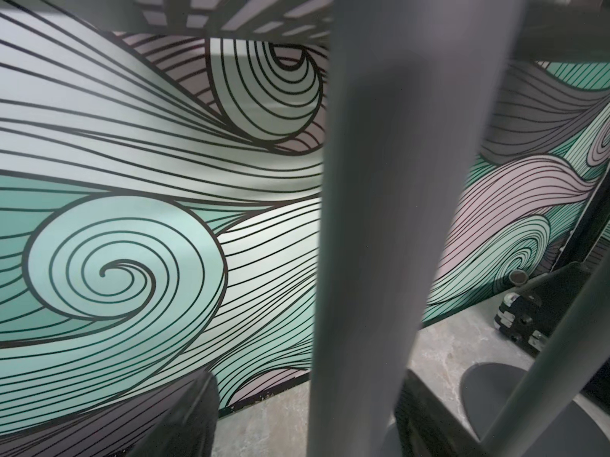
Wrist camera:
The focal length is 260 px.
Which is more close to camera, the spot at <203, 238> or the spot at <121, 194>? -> spot at <121, 194>
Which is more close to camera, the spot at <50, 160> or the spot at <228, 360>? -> spot at <50, 160>
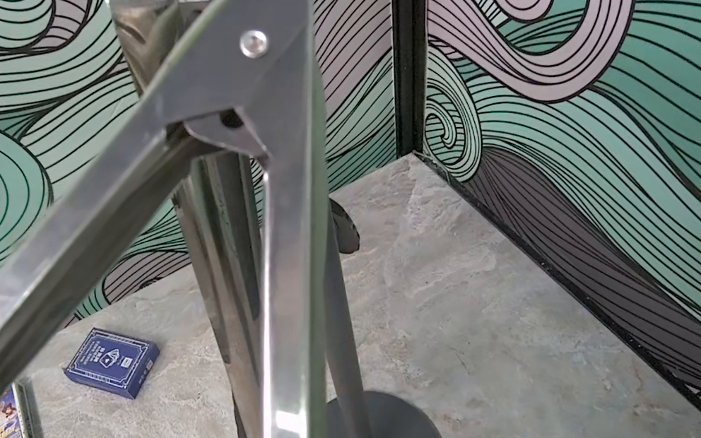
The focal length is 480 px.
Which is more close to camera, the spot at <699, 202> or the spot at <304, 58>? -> spot at <304, 58>
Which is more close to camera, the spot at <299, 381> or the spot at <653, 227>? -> spot at <299, 381>
